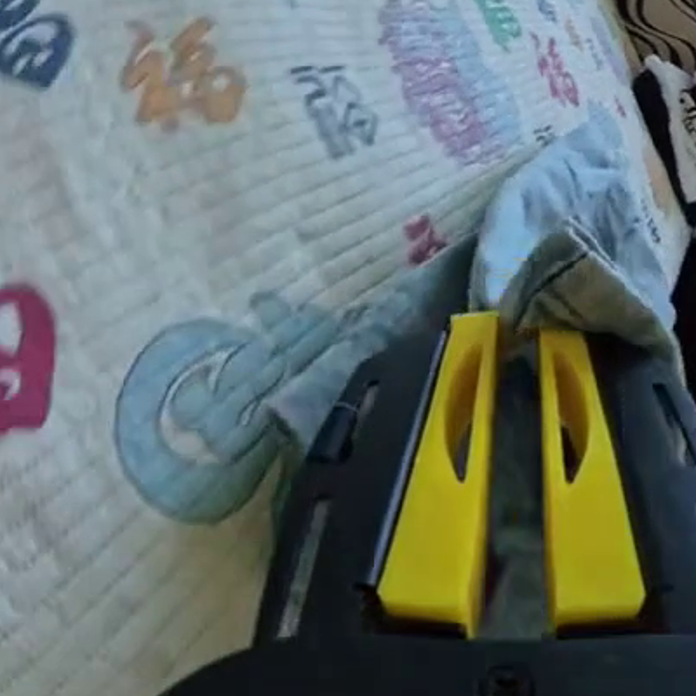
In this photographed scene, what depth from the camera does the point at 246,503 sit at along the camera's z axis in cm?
21.3

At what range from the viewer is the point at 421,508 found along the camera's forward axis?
0.077 meters

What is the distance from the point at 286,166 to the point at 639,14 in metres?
1.241

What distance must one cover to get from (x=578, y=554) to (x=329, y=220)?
229mm

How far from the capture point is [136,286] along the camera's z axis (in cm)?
20.3

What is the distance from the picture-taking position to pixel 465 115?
14.21 inches

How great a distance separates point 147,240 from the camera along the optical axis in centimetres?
20.8

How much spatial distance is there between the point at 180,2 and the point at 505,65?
13.62 inches

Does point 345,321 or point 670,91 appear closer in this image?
point 345,321

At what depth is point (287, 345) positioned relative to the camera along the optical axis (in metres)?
0.241

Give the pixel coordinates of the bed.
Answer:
[25,148]

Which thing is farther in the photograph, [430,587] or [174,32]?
[174,32]

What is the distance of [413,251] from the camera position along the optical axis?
299 mm

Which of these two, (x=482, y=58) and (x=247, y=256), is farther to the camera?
(x=482, y=58)

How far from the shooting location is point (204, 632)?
184mm

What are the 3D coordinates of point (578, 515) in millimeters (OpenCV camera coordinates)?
(34, 27, 67)

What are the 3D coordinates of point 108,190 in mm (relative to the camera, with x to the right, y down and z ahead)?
(-107, -63, 198)

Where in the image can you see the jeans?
(573, 237)

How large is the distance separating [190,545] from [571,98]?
24.89 inches
